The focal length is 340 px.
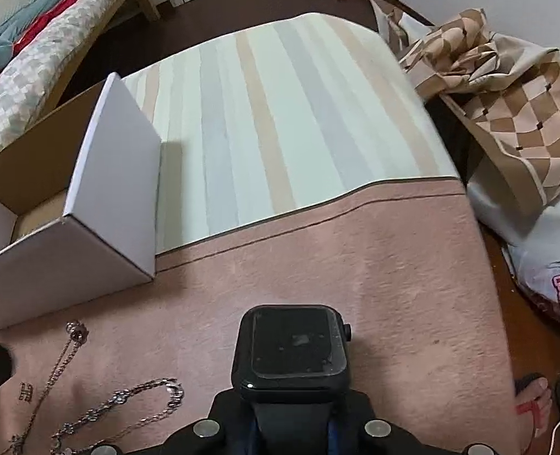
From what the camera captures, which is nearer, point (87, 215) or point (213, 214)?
point (87, 215)

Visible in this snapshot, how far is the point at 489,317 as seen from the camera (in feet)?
0.428

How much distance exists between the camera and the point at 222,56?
290 mm

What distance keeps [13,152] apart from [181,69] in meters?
0.174

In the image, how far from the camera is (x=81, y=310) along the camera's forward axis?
18.3cm

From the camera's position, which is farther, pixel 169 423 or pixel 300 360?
pixel 169 423

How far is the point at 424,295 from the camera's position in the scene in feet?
0.463

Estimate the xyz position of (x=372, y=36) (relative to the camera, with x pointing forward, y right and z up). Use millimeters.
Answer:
(248, 75, 166)

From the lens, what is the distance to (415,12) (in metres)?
1.002

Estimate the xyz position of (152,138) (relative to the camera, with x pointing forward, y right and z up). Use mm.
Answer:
(227, -91, 66)

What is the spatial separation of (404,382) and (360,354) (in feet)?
0.075

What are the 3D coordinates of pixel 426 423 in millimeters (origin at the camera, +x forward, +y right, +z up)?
(112, 60, -78)

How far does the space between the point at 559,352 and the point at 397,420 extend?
0.580 meters

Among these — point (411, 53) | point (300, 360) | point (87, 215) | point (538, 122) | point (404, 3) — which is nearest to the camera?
point (300, 360)

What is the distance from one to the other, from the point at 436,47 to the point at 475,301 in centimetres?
50.6

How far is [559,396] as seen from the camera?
37.9 cm

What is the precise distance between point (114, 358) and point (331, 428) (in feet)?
0.445

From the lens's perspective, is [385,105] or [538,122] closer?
[385,105]

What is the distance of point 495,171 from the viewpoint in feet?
1.648

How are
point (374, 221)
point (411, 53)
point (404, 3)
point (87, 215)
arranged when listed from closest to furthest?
point (87, 215) → point (374, 221) → point (411, 53) → point (404, 3)

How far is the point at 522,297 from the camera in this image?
1.668ft

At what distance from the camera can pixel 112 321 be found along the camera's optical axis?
173mm

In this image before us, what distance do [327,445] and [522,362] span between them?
586 mm
